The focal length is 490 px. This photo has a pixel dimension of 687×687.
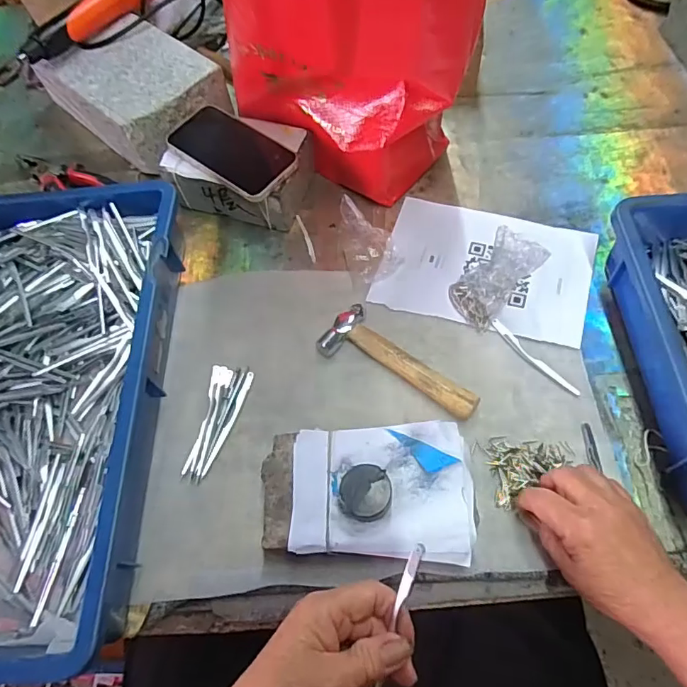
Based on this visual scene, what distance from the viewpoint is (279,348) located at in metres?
0.483

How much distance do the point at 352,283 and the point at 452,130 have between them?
0.817 ft

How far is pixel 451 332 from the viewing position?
481 mm

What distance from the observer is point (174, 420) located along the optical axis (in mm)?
455

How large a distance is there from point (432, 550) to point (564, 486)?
0.352 ft

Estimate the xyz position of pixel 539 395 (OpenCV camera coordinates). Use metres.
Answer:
(0.179, 0.047, 0.448)

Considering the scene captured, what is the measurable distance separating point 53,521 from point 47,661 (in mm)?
125

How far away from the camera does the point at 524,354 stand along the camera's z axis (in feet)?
1.521

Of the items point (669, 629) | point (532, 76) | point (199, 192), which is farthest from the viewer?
point (532, 76)

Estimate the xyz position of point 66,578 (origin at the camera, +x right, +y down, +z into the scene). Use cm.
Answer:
(-22.0, 18.7, 39.5)

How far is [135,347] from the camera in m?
0.414

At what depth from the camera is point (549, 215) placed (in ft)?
1.749

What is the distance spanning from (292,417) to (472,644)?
25.6 cm

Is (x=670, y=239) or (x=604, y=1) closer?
(x=670, y=239)

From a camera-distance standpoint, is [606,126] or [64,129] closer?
[606,126]

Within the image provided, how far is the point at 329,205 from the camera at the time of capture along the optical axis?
0.563 metres

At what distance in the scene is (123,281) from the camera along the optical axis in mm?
478

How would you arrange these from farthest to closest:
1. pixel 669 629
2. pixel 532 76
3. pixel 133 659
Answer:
pixel 532 76
pixel 133 659
pixel 669 629

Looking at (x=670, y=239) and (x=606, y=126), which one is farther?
(x=606, y=126)

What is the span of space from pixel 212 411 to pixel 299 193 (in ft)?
0.877

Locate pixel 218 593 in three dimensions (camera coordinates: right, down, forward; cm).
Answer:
(-9.7, 19.4, 38.5)

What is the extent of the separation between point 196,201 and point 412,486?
39.4cm

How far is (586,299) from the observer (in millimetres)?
478
